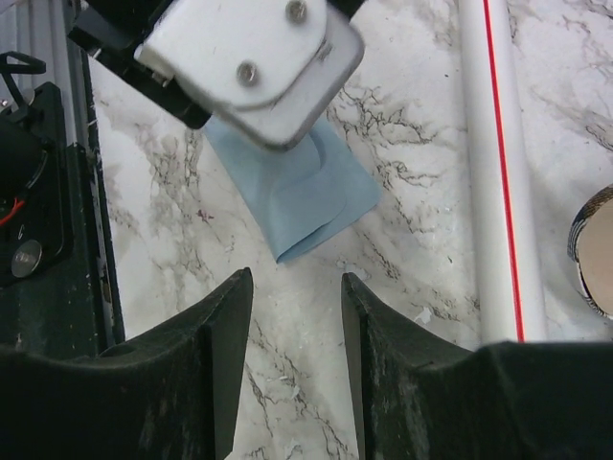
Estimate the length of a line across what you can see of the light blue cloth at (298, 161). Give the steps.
Real span ~ 7.3 cm
Endpoints: (241, 194), (340, 139)
Apparent span = sqrt((340 - 241)**2 + (194 - 139)**2) = 113 px
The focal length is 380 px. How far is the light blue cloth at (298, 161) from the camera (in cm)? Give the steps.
Depth = focal length * real span / apparent span = 380 * 7.3 / 113 = 24.5 cm
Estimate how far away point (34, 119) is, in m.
0.348
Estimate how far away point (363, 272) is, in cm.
20.4
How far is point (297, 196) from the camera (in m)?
0.233
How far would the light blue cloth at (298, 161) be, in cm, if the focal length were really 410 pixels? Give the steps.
Depth = focal length * real span / apparent span = 410 * 7.3 / 113 = 26.5 cm
